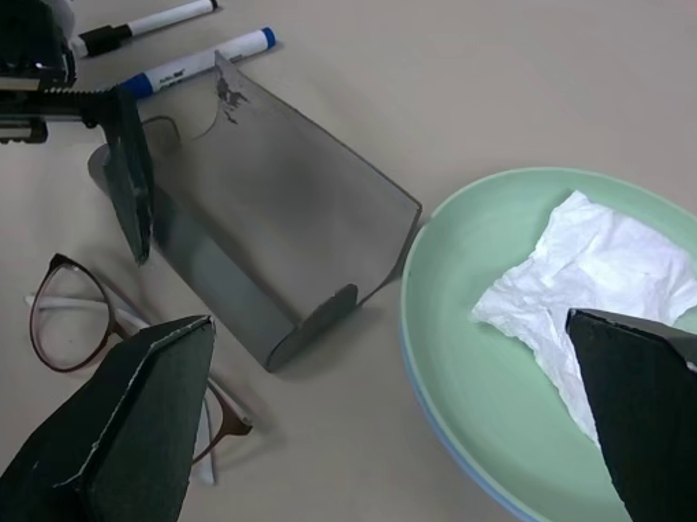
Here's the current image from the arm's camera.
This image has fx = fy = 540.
depth at the surface at <26, 376>: 8.8 in
nearest to cam (the case at <260, 239>|the surface at <189, 461>): The surface at <189, 461>
the mint green plate at <444, 343> depth value: 9.7 in
